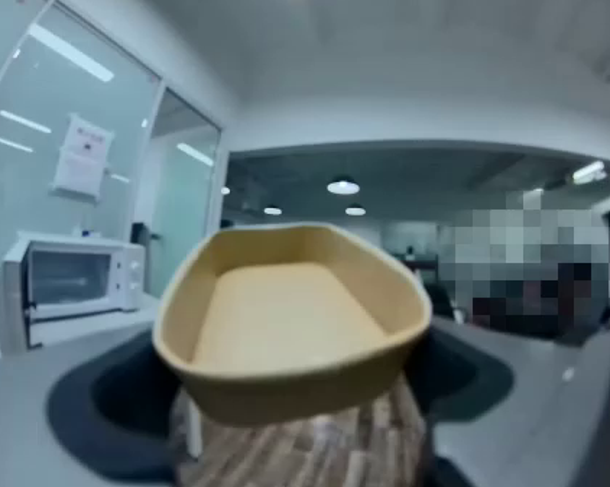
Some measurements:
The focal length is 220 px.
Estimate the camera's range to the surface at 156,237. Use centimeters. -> 225.6 cm or so.
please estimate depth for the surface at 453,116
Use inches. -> 64.3 in.
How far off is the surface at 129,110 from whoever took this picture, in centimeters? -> Approximately 111.9 cm.
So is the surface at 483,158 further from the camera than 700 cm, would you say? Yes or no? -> No.
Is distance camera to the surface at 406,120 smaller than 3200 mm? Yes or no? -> Yes.
